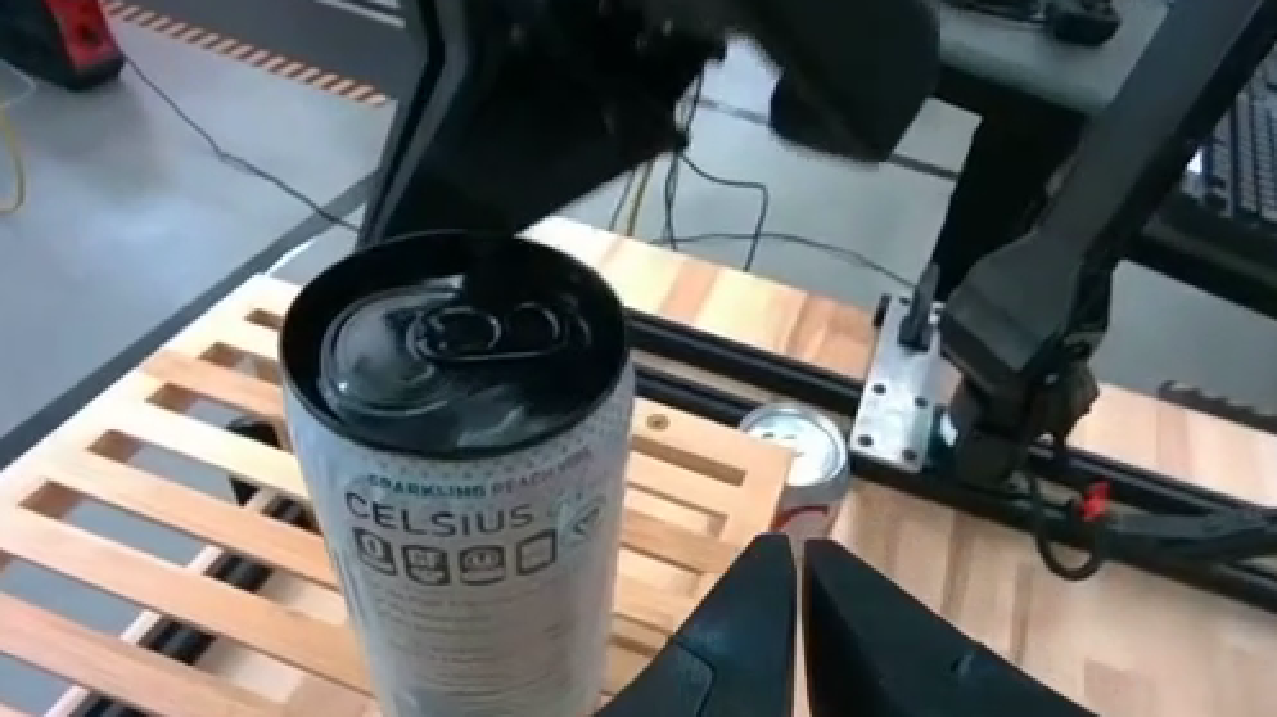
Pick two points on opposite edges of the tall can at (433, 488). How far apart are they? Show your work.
Real size ≈ 4.9 cm
Edge pixels: (307, 488), (623, 488)
Size in the image = 623 - 307 = 316 px
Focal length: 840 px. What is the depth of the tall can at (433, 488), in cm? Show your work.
Depth = focal length × real size / size in the image = 840 × 4.9 / 316 = 13.0 cm
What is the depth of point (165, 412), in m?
0.308
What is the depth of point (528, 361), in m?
0.131
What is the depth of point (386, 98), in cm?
252.2
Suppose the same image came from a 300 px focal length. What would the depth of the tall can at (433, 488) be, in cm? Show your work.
Depth = focal length × real size / size in the image = 300 × 4.9 / 316 = 4.7 cm
